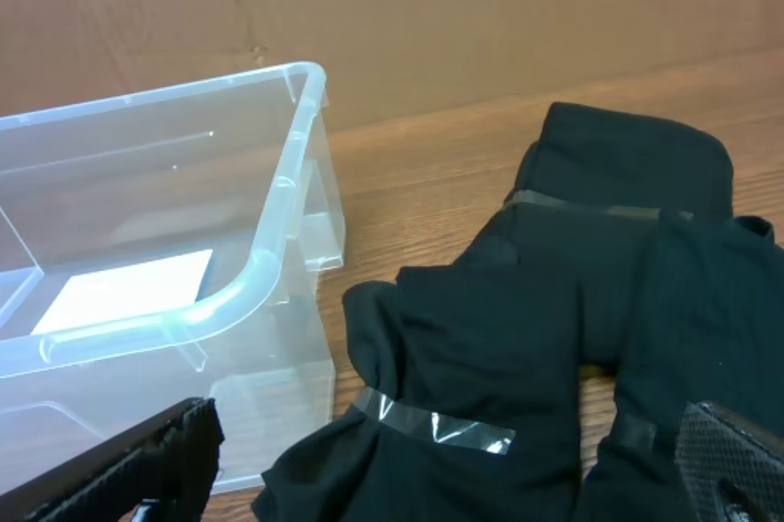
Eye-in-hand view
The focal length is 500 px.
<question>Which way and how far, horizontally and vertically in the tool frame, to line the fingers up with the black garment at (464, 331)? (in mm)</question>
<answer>Right 7 millimetres and down 78 millimetres</answer>
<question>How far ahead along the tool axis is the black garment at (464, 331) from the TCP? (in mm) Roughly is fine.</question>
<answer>Roughly 146 millimetres</answer>
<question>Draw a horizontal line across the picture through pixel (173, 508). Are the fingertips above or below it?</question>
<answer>Above</answer>
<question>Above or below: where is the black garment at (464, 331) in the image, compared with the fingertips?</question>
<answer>Above</answer>
